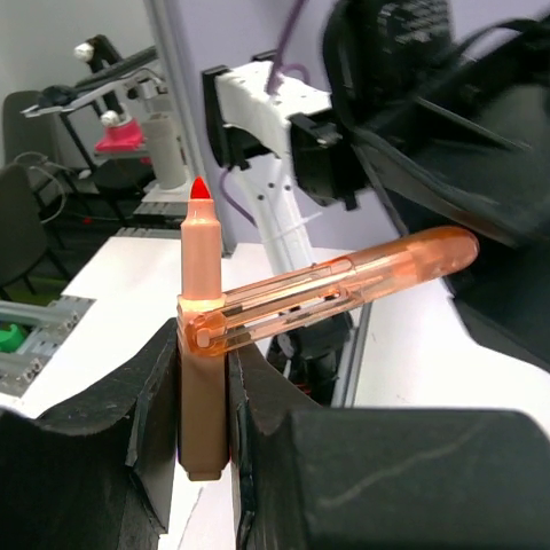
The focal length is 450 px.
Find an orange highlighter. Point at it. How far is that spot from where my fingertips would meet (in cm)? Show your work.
Where the fingertips would meet: at (205, 329), depth ≈ 14.9 cm
Orange highlighter: at (273, 306), depth ≈ 11.3 cm
Forward = object depth - fingertip depth = 11.3 - 14.9 = -3.6 cm
Right of the fingertips ≈ 1.8 cm
Down from the fingertips ≈ -1.0 cm
Distance = √(forward² + right² + down²) = √((-3.6)² + 1.8² + (-1.0)²) = 4.1 cm
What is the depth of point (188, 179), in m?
1.205
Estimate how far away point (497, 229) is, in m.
0.105
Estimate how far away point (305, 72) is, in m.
0.647
